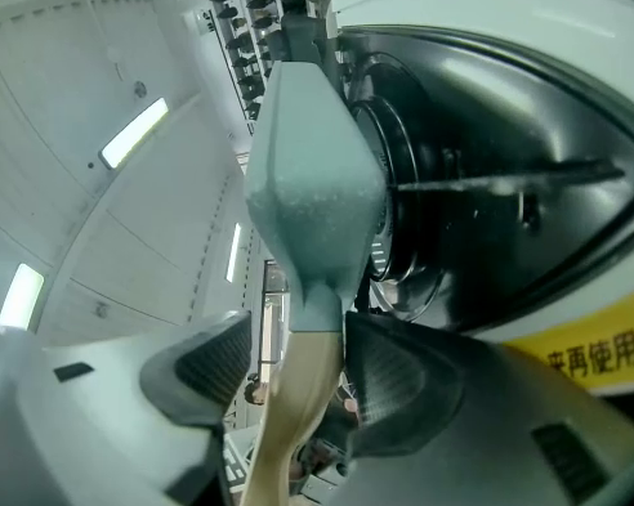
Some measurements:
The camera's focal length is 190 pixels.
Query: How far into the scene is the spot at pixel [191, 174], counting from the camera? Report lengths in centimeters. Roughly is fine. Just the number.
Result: 259
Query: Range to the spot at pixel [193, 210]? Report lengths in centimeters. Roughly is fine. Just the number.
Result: 270
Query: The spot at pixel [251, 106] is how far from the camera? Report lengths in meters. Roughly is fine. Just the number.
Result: 2.32
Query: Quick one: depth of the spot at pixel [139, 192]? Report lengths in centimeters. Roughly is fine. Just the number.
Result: 161
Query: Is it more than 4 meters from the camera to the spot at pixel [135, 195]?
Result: no
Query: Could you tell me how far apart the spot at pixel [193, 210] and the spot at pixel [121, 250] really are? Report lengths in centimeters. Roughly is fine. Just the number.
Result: 146
